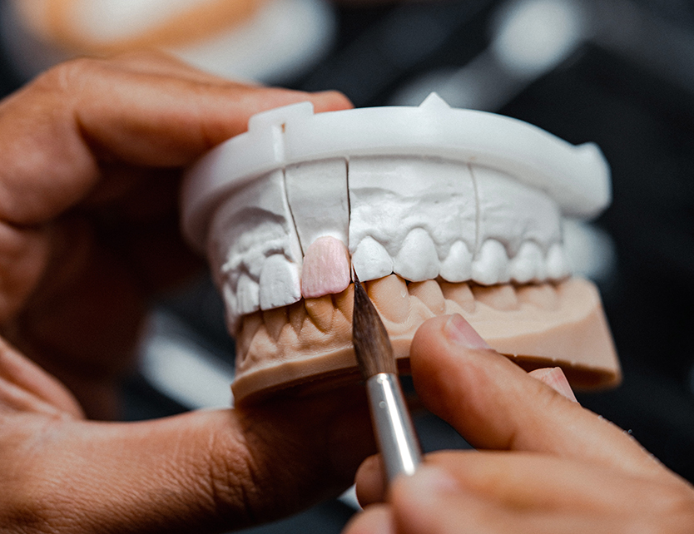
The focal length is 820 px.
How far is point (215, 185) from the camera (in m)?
0.159
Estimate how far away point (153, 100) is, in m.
0.176
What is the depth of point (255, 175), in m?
0.153
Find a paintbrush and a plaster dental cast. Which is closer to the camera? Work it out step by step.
Paintbrush: pixel (384, 389), depth ~ 12.2 cm
Plaster dental cast: pixel (396, 237), depth ~ 14.7 cm
Compare the depths: 12.2 < 14.7
Closer: paintbrush
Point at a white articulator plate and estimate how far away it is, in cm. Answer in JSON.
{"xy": [396, 140], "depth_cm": 14.5}
